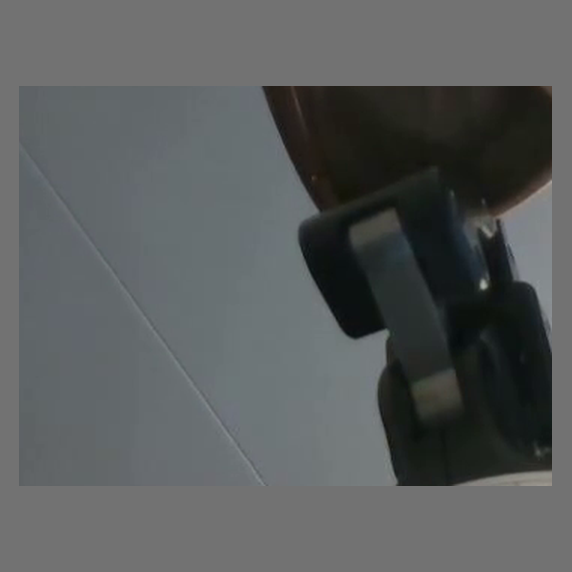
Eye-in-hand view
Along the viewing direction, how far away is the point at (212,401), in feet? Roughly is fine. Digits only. 5
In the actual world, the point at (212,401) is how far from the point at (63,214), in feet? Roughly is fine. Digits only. 1
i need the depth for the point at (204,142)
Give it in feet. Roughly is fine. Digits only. 4
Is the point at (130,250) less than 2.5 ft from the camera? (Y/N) N
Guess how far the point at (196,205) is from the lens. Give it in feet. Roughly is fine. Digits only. 4
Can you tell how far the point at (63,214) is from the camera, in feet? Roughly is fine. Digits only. 4
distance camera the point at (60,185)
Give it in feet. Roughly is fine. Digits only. 4
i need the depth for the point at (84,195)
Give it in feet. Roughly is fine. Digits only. 4
